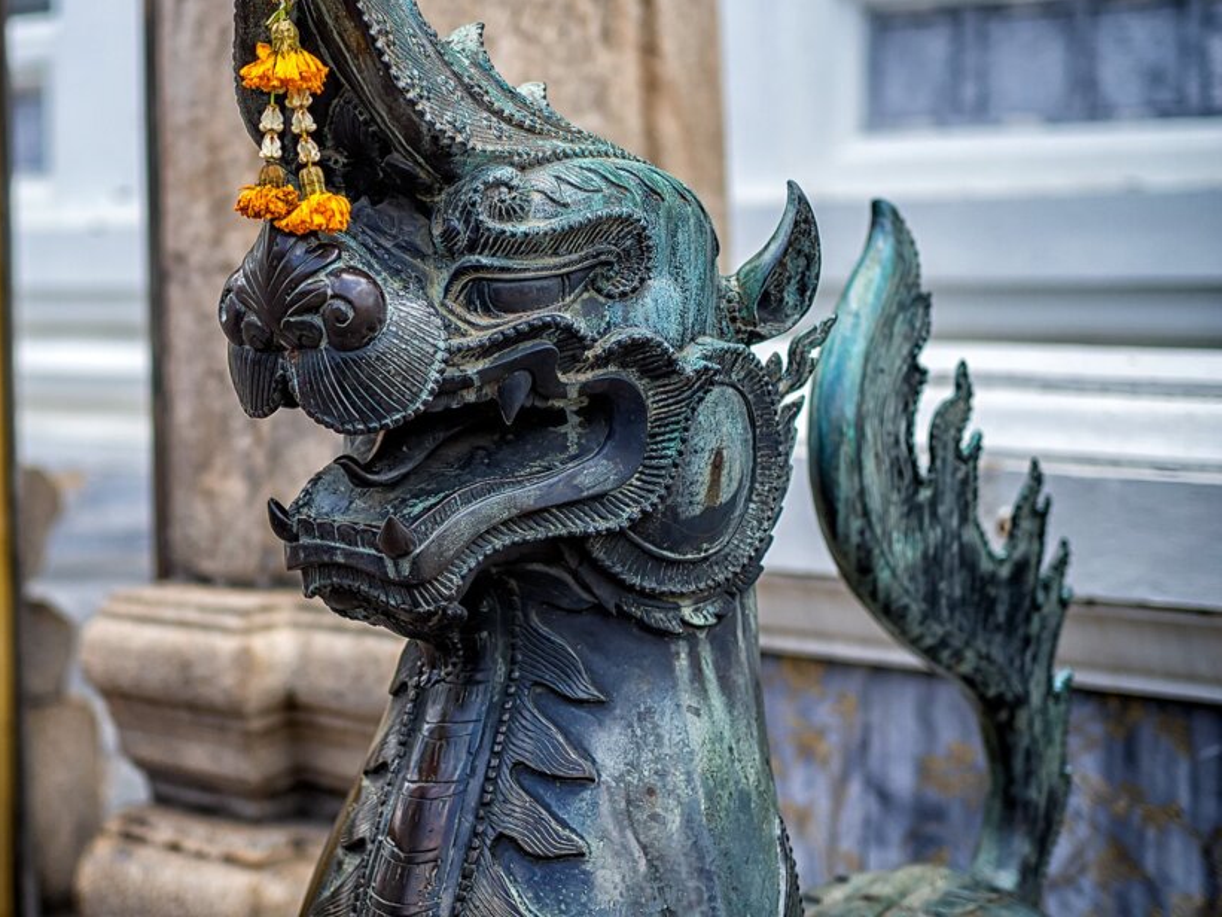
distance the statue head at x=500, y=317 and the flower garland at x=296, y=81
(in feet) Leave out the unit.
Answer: 0.6
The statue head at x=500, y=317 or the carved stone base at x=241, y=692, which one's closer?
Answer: statue head
